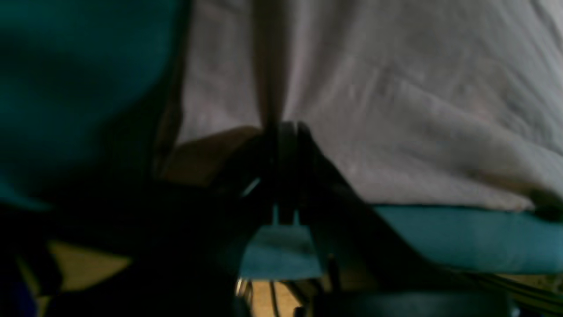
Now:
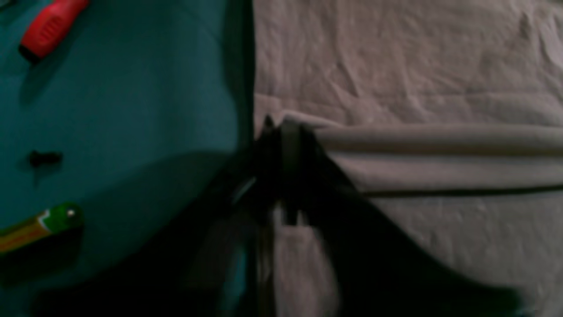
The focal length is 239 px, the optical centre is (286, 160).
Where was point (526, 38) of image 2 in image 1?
out of view
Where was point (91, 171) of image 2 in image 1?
out of view
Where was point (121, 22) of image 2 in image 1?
out of view
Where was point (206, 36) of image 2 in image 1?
out of view
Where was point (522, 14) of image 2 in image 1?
out of view
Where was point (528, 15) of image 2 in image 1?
out of view
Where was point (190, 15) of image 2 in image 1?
out of view
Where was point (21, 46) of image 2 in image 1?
out of view
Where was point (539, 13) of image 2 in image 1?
out of view
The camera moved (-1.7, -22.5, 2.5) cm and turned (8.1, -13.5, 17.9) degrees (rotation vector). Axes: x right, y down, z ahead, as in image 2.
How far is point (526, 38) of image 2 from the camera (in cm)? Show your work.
Same point in image 1: out of view, so can't triangulate
Depth ≈ 17.9 cm
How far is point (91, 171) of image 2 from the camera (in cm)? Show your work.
Same point in image 1: out of view, so can't triangulate
Depth ≈ 13.3 cm
